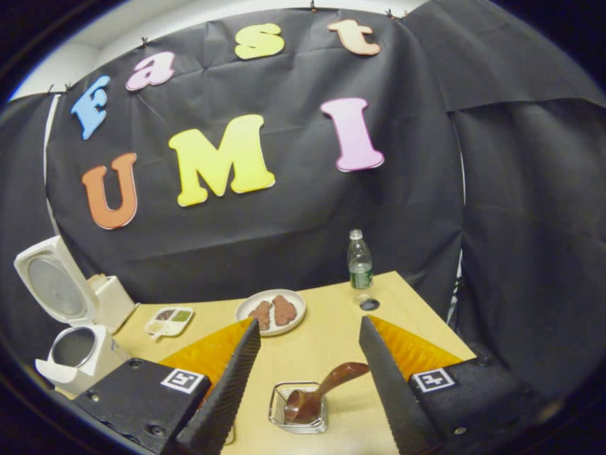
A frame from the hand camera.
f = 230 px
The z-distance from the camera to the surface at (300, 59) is 0.677 meters.
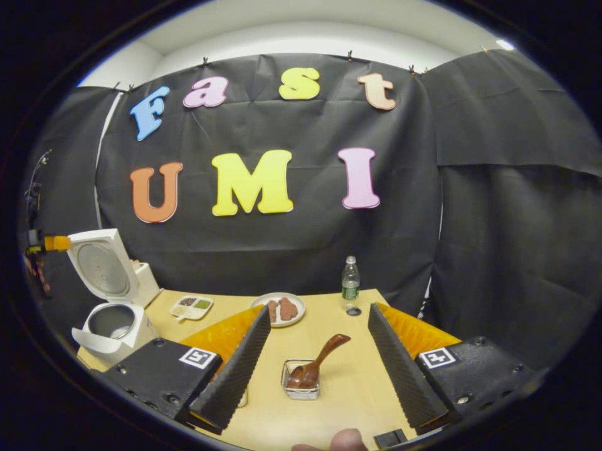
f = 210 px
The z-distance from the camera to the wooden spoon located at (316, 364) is 0.306 meters.
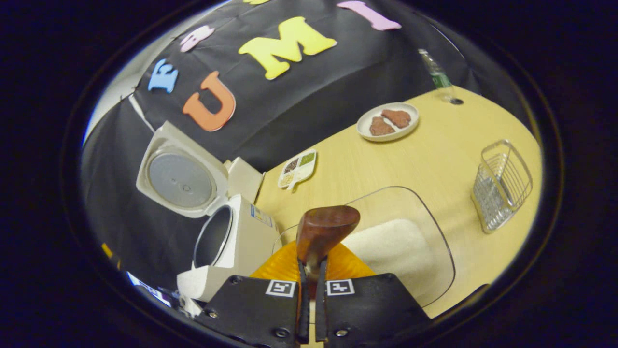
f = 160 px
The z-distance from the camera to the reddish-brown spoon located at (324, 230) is 0.073 meters.
